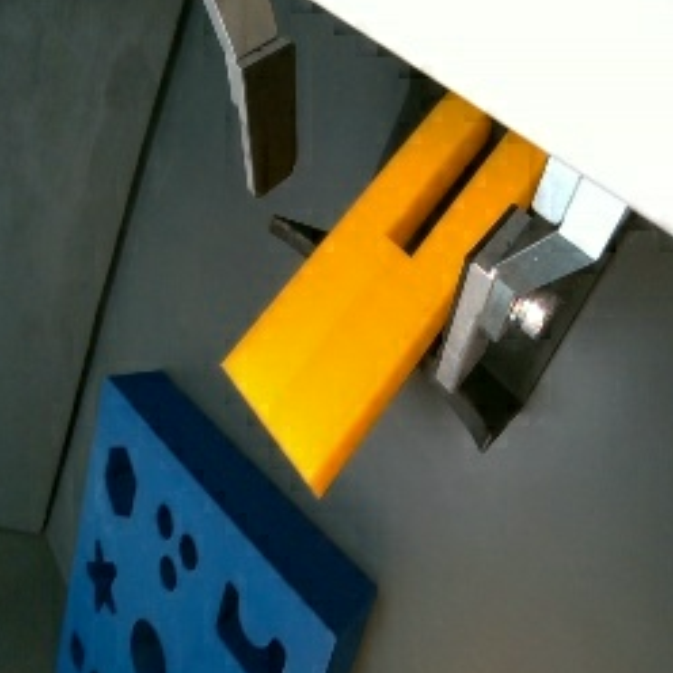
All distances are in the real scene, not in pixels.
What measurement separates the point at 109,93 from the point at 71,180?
66 mm

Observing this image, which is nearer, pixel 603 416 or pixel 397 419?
pixel 603 416

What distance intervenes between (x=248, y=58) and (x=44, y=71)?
0.298m

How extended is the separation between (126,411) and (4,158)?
0.196 metres

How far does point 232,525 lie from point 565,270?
215 mm

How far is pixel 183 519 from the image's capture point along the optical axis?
275 millimetres

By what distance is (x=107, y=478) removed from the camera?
0.325m

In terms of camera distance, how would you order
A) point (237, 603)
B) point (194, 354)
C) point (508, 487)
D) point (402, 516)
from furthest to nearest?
point (194, 354) → point (237, 603) → point (402, 516) → point (508, 487)

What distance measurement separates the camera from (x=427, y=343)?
0.545ft

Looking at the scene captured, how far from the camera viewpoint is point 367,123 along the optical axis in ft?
0.839

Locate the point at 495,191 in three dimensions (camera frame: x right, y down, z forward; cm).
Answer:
(6.6, -4.5, 17.7)

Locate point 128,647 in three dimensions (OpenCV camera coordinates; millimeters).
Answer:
(-156, 175, 310)

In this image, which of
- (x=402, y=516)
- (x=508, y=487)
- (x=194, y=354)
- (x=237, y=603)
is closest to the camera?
(x=508, y=487)

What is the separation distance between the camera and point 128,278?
15.19 inches

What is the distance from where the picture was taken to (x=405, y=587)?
9.74 inches

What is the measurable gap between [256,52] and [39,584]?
51.1 cm

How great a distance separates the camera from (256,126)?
5.51 inches

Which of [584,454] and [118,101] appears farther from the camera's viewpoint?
[118,101]

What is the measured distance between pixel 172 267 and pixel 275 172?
0.754 ft

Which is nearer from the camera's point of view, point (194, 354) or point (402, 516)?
point (402, 516)

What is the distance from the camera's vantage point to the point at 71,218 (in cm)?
36.8

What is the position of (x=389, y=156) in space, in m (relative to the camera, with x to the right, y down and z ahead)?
(0.030, -0.076, 0.241)

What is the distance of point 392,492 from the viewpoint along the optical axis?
9.88 inches
